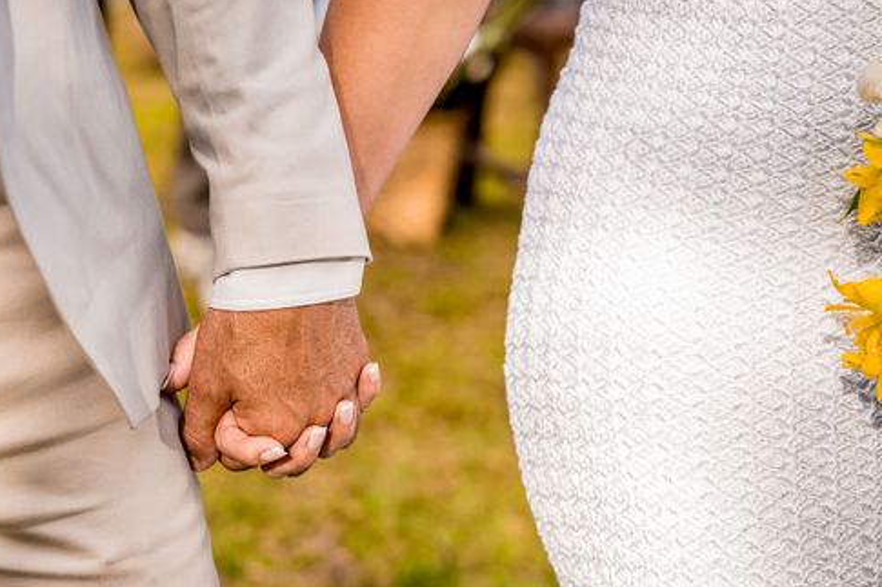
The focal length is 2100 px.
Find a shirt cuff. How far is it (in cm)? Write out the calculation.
Pixel: (288, 284)
Edge pixels: (211, 295), (362, 275)
Span in pixels = √((362 - 211)² + (295 - 275)²) = 152 px
Actual span ≈ 8.0 cm
Distance = focal length × actual span / span in pixels = 2100 × 8.0 / 152 = 110.5 cm
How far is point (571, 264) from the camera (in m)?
1.215
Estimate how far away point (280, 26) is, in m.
1.091
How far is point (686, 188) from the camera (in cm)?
117.2
